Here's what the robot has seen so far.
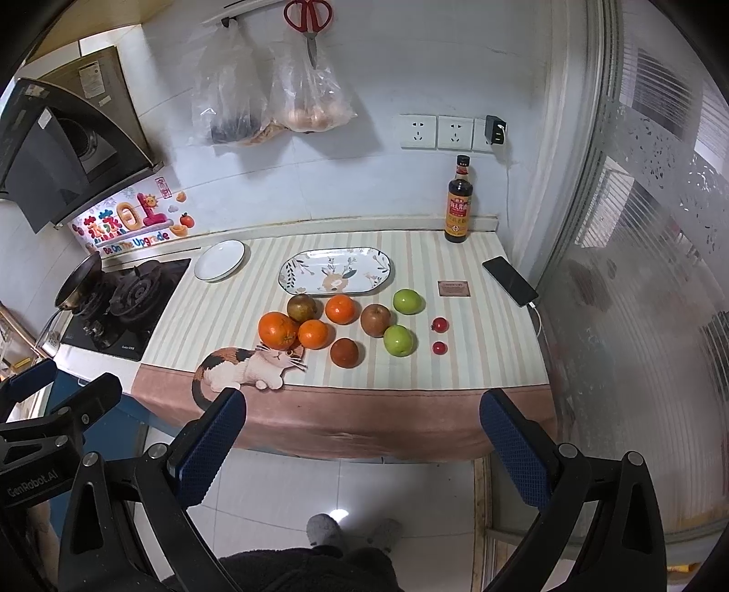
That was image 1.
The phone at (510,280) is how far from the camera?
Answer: Approximately 63.0 centimeters
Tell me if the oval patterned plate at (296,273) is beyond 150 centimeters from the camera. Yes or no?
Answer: No
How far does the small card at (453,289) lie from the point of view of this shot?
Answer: Approximately 64.1 centimeters
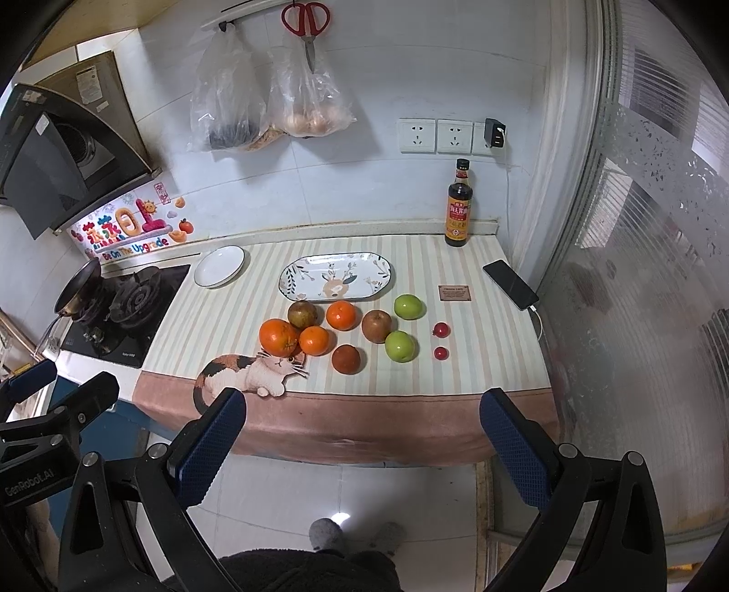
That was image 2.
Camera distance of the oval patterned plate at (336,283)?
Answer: Approximately 68.9 centimeters
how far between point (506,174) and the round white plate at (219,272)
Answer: Approximately 86.5 centimeters
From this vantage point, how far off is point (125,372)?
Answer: Approximately 57.8 centimeters
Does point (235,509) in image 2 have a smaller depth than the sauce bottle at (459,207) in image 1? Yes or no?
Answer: No
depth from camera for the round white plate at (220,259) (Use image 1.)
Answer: Approximately 79.2 centimeters
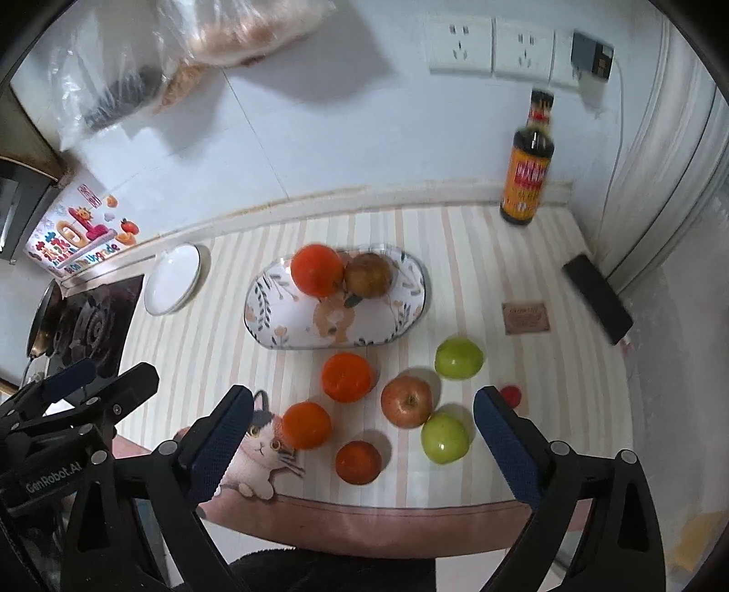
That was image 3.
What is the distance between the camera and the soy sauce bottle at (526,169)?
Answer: Approximately 32.0 centimeters
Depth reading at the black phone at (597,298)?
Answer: Approximately 33.6 centimeters
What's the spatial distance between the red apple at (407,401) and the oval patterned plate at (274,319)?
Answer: Approximately 24.4 centimeters
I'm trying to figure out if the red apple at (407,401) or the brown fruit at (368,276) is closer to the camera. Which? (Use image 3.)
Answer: The red apple
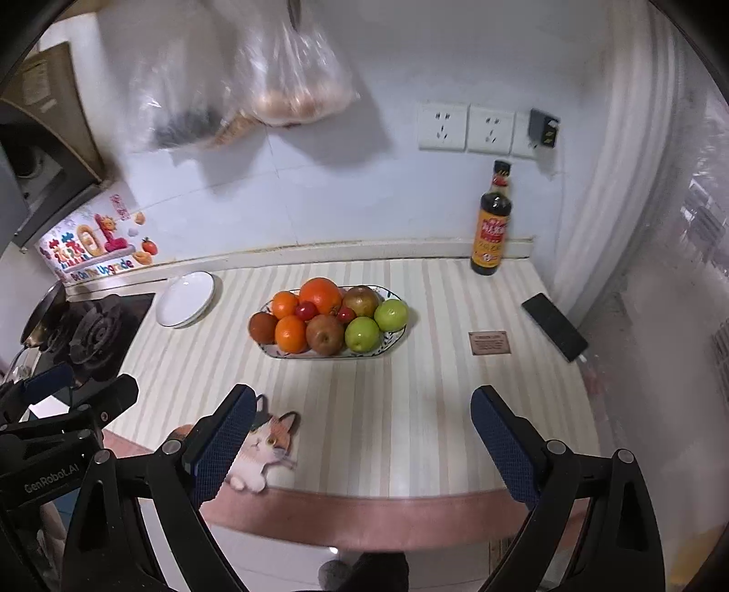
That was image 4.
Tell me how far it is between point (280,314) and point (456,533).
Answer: Approximately 44.5 centimeters
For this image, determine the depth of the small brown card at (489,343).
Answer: Approximately 46.2 centimeters
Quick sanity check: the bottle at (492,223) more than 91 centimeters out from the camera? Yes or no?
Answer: No
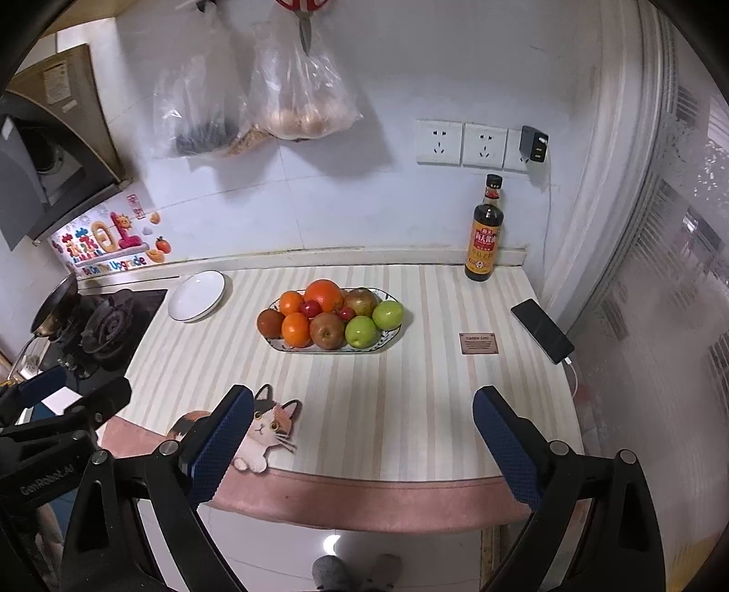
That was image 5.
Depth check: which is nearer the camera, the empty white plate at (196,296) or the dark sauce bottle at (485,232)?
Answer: The dark sauce bottle
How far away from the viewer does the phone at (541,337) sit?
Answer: Approximately 48.8 centimeters
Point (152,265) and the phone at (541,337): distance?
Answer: Approximately 109.2 centimeters
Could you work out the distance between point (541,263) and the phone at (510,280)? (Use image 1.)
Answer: Approximately 12.8 centimeters
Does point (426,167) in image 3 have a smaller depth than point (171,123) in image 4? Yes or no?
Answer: No
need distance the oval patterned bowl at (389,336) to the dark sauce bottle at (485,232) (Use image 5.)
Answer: Approximately 28.3 centimeters
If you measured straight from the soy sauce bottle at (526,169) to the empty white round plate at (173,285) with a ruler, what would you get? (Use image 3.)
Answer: Approximately 69.3 centimeters
